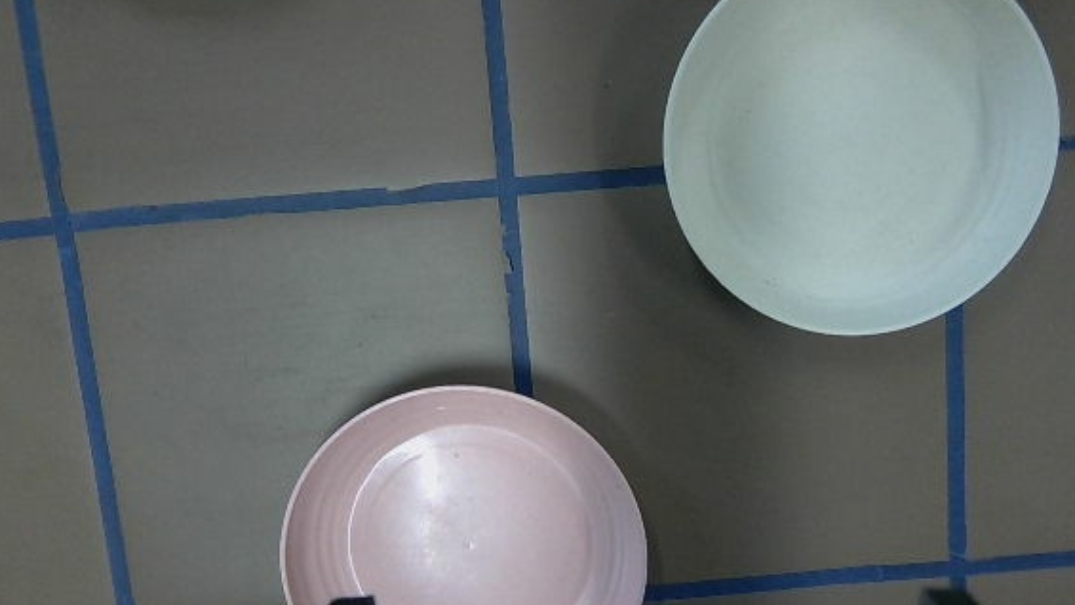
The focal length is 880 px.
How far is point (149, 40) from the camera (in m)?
0.467
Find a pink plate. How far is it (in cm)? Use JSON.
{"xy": [463, 552], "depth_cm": 51.2}
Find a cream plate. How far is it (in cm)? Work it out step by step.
Pixel: (860, 134)
Edge pixels: (663, 135), (1058, 135)
Span in the image = 1058 - 663 = 395 px
True span ~ 20.1 cm
Distance = focal length * true span / span in the image = 880 * 20.1 / 395 = 44.8 cm
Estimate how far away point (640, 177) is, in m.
0.480
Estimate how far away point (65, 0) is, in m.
0.464
